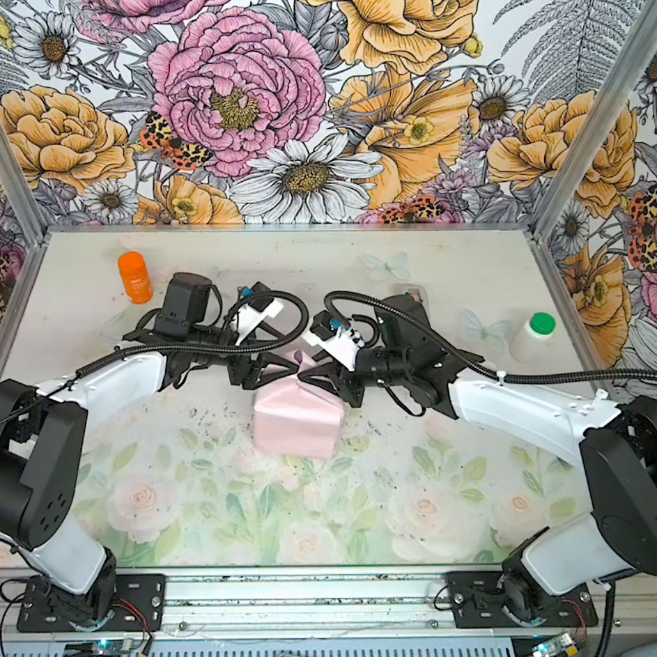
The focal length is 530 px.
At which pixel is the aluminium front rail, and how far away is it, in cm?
(315, 602), 76.5 cm
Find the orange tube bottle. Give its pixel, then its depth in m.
(134, 274), 1.051 m
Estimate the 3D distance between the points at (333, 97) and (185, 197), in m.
0.405
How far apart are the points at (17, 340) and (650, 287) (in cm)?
118.0
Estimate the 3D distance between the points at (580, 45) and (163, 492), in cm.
107.1
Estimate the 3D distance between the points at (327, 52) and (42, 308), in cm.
76.6
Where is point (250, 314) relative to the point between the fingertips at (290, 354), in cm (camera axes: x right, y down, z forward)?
-6.1, -6.9, -8.1
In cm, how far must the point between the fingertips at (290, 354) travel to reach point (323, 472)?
21.3
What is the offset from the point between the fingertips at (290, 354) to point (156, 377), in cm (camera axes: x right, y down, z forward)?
-17.3, 0.1, -18.7
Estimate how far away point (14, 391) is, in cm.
49.0
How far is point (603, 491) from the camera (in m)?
0.468
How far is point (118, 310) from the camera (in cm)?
109.9
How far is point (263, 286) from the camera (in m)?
0.766
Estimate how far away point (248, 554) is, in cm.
79.7
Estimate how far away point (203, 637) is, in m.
0.724
